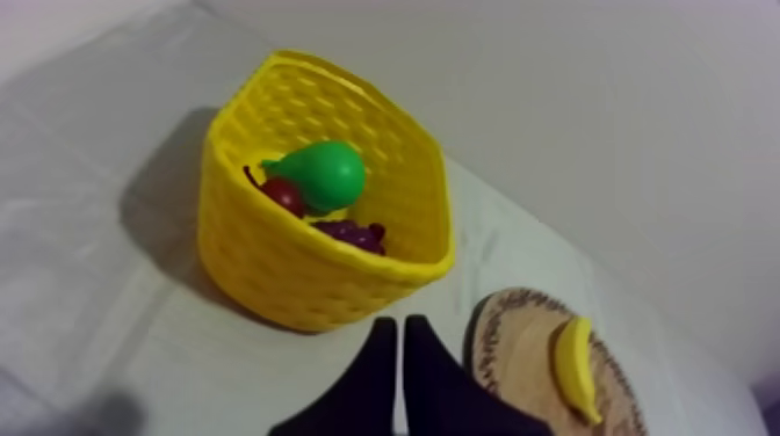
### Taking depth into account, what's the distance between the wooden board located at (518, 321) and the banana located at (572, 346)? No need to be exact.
It's about 7 centimetres.

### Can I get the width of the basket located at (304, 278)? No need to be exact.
Around 16 centimetres, I'd say.

